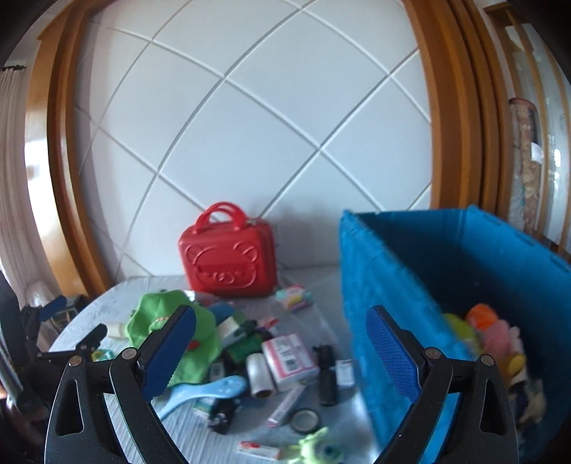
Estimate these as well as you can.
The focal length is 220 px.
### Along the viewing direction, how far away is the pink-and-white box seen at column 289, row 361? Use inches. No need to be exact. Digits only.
16

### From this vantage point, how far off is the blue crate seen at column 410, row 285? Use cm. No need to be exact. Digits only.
20

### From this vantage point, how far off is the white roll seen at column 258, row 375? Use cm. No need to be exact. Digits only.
38

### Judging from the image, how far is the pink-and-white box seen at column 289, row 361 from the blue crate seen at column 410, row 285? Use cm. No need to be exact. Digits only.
30

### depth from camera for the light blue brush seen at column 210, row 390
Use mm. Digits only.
324

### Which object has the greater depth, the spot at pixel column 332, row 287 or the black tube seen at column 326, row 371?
spot at pixel column 332, row 287

